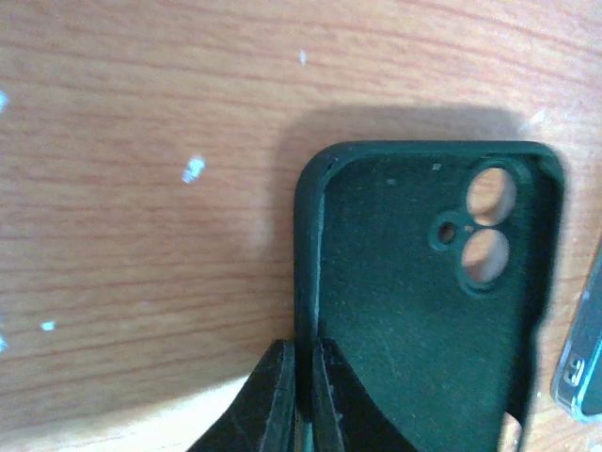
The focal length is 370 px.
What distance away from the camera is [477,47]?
0.10 meters

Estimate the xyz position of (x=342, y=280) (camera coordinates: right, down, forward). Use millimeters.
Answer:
(12, 14, 96)

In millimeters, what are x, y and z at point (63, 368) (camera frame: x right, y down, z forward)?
(-52, 31, 81)

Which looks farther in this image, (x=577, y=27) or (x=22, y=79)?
(x=577, y=27)

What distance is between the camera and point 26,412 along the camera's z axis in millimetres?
80

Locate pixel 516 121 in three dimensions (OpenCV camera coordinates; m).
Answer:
(0.064, -0.031, 0.106)

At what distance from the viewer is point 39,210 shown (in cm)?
7.1

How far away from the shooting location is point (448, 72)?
0.09 metres

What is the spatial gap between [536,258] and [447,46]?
0.07 meters

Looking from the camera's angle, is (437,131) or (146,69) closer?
(146,69)

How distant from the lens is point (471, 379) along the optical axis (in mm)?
124

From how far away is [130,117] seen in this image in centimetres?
7.2

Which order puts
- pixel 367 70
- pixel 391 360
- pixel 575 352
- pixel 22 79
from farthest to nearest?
pixel 575 352, pixel 391 360, pixel 367 70, pixel 22 79

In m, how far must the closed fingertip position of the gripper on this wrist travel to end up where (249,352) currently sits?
0.01

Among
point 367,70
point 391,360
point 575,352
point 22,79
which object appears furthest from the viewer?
point 575,352

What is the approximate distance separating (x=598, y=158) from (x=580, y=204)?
0.052ft

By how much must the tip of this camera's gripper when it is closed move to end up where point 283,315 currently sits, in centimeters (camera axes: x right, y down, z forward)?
(-0.5, -1.2, 0.1)

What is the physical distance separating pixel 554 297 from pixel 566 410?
0.05 m

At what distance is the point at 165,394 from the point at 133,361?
13mm

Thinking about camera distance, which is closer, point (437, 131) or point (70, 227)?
point (70, 227)

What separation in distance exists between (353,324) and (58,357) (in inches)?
2.78

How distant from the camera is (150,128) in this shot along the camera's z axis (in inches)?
2.91

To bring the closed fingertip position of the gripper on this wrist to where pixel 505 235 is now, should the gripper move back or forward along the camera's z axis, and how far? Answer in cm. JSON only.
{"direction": "forward", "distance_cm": 1.9}

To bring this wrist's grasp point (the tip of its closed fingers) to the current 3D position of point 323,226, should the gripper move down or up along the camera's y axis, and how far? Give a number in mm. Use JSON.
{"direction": "up", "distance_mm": 35}

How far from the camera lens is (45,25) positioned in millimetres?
64

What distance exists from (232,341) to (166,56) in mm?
67

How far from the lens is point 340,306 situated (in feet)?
0.32
